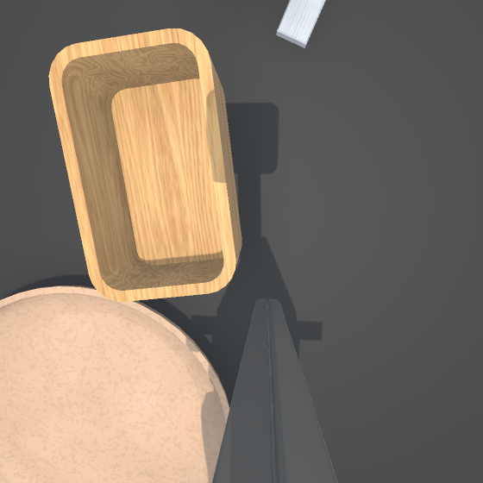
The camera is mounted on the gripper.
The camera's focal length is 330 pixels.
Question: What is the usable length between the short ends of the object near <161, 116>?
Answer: 11.7 centimetres

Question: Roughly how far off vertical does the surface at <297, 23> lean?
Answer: 90 degrees

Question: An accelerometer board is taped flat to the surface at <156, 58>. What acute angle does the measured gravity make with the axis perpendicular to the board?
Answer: 90 degrees

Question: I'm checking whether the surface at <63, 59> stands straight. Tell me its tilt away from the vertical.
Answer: 90 degrees

